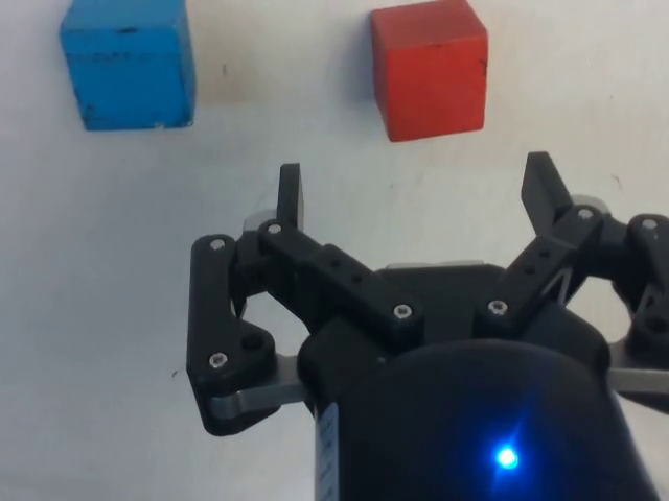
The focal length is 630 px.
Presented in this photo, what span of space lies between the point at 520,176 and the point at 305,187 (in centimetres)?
13.6

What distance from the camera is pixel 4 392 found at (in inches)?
19.15

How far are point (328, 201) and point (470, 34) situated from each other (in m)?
0.146

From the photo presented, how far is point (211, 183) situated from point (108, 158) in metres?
0.059

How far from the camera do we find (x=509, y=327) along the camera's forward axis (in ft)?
0.430

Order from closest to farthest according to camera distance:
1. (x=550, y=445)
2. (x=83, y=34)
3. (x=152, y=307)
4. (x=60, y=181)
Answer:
(x=550, y=445) < (x=83, y=34) < (x=60, y=181) < (x=152, y=307)

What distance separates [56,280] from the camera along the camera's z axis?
42.1 centimetres

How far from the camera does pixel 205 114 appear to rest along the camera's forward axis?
35.5 centimetres

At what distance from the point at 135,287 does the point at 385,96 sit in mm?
222

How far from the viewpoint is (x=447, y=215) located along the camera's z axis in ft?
1.375

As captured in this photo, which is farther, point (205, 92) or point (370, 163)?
point (370, 163)

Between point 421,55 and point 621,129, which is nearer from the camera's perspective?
point 421,55

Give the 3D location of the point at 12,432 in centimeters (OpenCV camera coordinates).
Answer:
(-26.2, 13.8, 51.8)

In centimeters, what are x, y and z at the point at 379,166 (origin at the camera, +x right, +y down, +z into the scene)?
(2.7, -5.8, 38.9)

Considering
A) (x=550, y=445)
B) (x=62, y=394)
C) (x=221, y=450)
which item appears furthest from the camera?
(x=221, y=450)

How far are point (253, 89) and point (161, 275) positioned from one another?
0.148 m

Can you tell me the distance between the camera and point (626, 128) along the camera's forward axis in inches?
15.34

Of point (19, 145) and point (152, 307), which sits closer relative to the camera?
point (19, 145)

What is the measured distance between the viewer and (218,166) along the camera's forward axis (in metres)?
0.377

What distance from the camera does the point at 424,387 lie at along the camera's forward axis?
4.49 inches

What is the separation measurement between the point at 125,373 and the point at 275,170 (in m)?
0.213

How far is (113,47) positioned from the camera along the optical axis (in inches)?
10.82

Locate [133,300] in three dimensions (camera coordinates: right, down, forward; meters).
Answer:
(-0.140, 0.026, 0.439)
